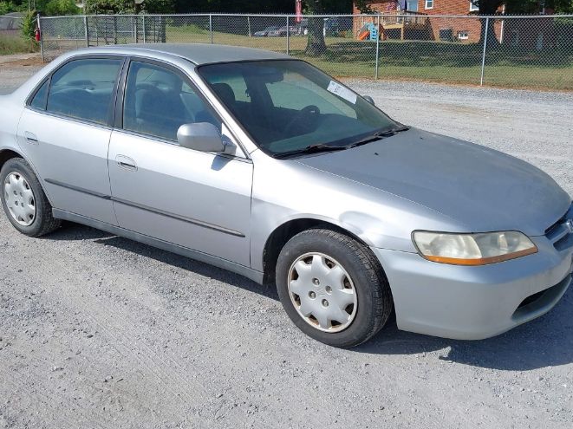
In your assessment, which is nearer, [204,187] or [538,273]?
[538,273]

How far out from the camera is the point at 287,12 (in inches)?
2673

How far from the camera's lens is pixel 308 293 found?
3.89 meters

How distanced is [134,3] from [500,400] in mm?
30652

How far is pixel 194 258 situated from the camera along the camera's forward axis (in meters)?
4.54

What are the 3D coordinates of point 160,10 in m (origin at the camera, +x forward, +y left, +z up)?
(31.78, 5.84, 9.47)

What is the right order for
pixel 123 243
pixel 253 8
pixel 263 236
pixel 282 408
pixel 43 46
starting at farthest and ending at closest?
1. pixel 253 8
2. pixel 43 46
3. pixel 123 243
4. pixel 263 236
5. pixel 282 408

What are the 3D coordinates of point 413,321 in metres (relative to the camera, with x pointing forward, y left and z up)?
(3.62, -0.67, -0.57)

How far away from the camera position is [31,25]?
28.7m

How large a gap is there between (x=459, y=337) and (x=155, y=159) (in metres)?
2.22

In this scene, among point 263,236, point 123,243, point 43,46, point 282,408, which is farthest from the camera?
point 43,46

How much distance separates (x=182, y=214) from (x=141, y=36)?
21.0 metres

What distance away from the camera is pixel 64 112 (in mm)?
5193

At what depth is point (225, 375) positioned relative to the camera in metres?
3.65

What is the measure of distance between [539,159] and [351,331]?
19.1ft

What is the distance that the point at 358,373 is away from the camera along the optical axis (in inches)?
144

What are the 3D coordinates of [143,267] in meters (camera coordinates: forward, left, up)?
(5.12, 1.07, -0.40)

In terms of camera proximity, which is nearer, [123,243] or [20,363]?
[20,363]

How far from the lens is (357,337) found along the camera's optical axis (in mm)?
3752

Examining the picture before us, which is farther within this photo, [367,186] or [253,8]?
[253,8]

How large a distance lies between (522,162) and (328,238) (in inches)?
69.6

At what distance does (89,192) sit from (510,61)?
19110mm

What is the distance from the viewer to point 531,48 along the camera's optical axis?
72.8 feet
